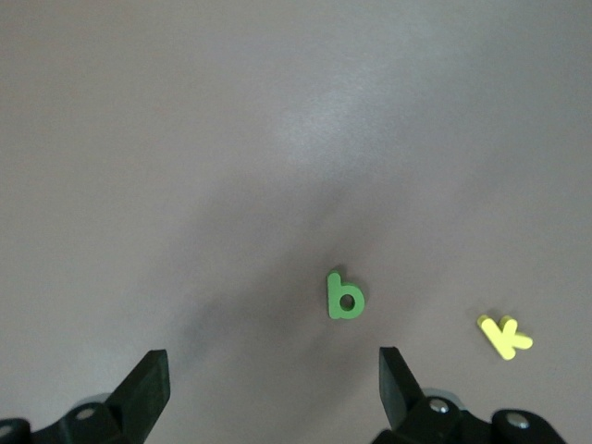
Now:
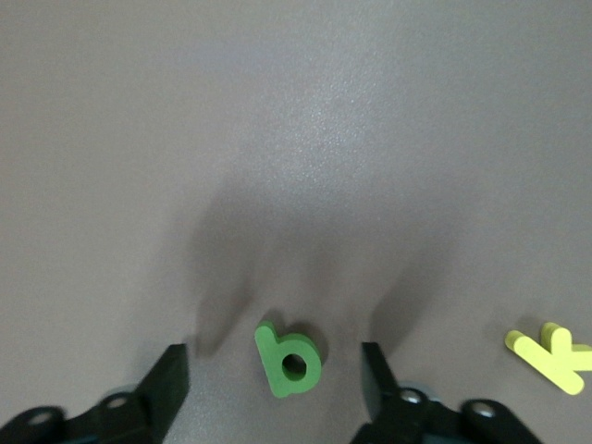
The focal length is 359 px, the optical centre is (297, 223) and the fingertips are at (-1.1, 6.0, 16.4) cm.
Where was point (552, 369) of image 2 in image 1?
[499, 343]
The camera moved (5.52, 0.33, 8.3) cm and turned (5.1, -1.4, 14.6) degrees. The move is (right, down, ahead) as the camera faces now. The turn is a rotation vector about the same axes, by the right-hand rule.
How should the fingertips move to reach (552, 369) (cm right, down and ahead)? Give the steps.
Same point in image 1: (499, 343)
Lens distortion: small
With the camera's turn undone = (499, 343) rotated by (-5.1, 1.4, -14.6) degrees = (546, 322)
Shift in y = 322 - 369 = -47 px
Pixels from centre = 322 - 223 = 99 px
Depth = (focal length * move down - pixels from centre * move ahead) / shift = (359 * 0.33 - 99 * 8.3) / (-47) = (118.47 - 821.7) / (-47) = -703.23 / (-47) = 15.0 cm
Right of the camera ≈ 10.8 cm
Down from the camera ≈ 6.2 cm
Offset = (right, down, depth) - fingertips = (10.8, 6.2, 15.0) - (-1.1, 6.0, 16.4) = (11.9, 0.2, -1.4) cm
Between the fingers? no
